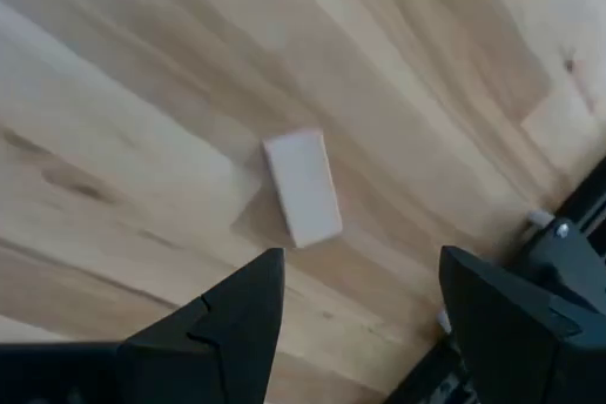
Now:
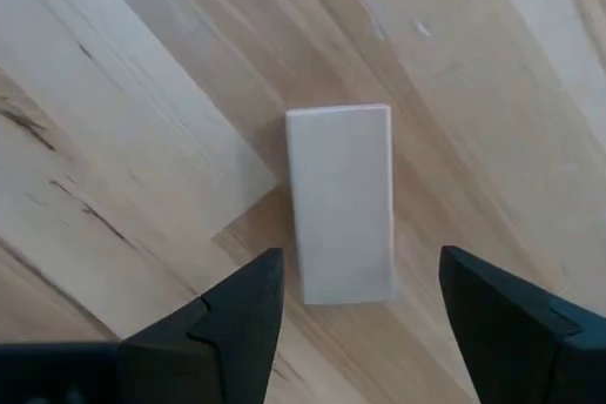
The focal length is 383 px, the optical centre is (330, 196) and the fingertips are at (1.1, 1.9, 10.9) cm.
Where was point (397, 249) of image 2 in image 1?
[337, 204]
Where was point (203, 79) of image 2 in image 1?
[204, 134]
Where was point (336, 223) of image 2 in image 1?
[306, 200]
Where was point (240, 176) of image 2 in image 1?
[237, 186]
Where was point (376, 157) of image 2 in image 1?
[321, 161]
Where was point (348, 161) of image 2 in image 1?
[306, 166]
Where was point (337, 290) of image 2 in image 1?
[314, 235]
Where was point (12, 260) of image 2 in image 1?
[94, 280]
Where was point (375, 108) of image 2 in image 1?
[313, 133]
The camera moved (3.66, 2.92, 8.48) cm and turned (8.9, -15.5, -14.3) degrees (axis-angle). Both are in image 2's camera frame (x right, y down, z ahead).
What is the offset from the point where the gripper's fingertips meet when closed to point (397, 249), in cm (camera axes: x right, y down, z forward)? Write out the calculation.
In image 1: (337, 204)
Lens distortion: small
Corrected for the turn = (337, 204) rotated by (-8.9, 15.5, 14.3) degrees = (434, 281)
Parallax in x = 434 − 397 = 37 px
Pixels from centre = 434 − 330 = 104 px
Depth = (focal length × move right − pixels from centre × move ahead) ÷ parallax = (383 × 3.66 − 104 × 8.48) ÷ 37 = (1401.78 − 881.92) ÷ 37 = 519.86 ÷ 37 = 14.1 cm
Right of the camera = (x − centre x) × depth ÷ focal length = (397 − 330) × 14.1 ÷ 383 = 2.5 cm
Down from the camera = (y − centre y) × depth ÷ focal length = (249 − 196) × 14.1 ÷ 383 = 2.0 cm
Offset = (right, down, depth) − fingertips = (2.5, 2.0, 14.1) − (1.1, 1.9, 10.9) = (1.4, 0.1, 3.2) cm
Would closing now pinch that exact spot? no
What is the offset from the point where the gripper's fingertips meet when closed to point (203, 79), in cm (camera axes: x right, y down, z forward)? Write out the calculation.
In image 1: (204, 134)
Lens distortion: small
Corrected for the turn = (204, 134) rotated by (-8.9, 15.5, 14.3) degrees = (323, 180)
Parallax in x = 323 − 203 = 120 px
Pixels from centre = 323 − 330 = -7 px
Depth = (focal length × move right − pixels from centre × move ahead) ÷ parallax = (383 × 3.66 − (-7) × 8.48) ÷ 120 = (1401.78 − (-59.36)) ÷ 120 = 1461.14 ÷ 120 = 12.2 cm
Right of the camera = (x − centre x) × depth ÷ focal length = (203 − 330) × 12.2 ÷ 383 = -4.0 cm
Down from the camera = (y − centre y) × depth ÷ focal length = (79 − 196) × 12.2 ÷ 383 = -3.7 cm
Offset = (right, down, depth) − fingertips = (-4.0, -3.7, 12.2) − (1.1, 1.9, 10.9) = (-5.1, -5.6, 1.3) cm
Would closing now pinch that exact spot? no
